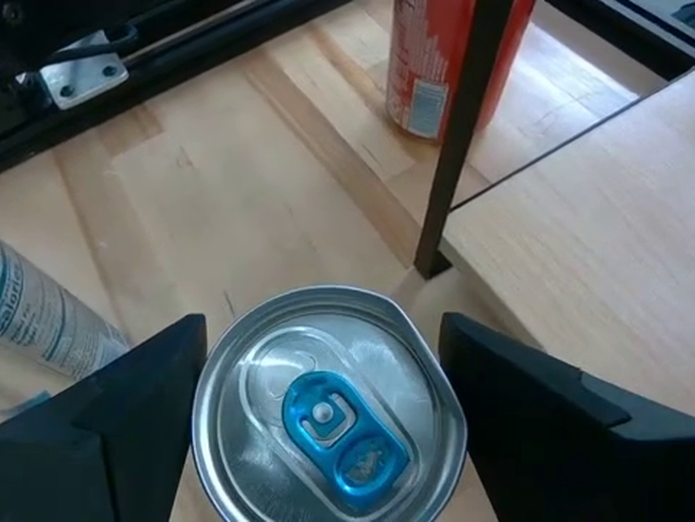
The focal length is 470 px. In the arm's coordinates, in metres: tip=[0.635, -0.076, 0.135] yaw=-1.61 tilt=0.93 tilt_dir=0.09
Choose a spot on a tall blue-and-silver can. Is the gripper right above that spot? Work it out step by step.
Tall blue-and-silver can: pixel (325, 421)
Going straight down, the gripper lands at: (331, 338)
Offset right in the picture ≈ -0.002 m
Offset up in the picture ≈ -0.019 m
Picture right, in the arm's axes = (cos(yaw), sin(yaw)) = (cos(-1.61), sin(-1.61)) = (-0.039, -0.999)
Picture up, in the arm's axes = (-sin(yaw), cos(yaw)) = (0.999, -0.039)
Move = offset right · picture right + offset up · picture up = -0.002 · (-0.039, -0.999) + (-0.019) · (0.999, -0.039) = (-0.019, 0.003) m
Target = tip + move = (0.635, -0.076) + (-0.019, 0.003) = (0.616, -0.073) m
Length of the move = √((-0.019)² + 0.003²) = 0.019 m
Lined up (within 0.02 m)? 0.019 < 0.02, so yes
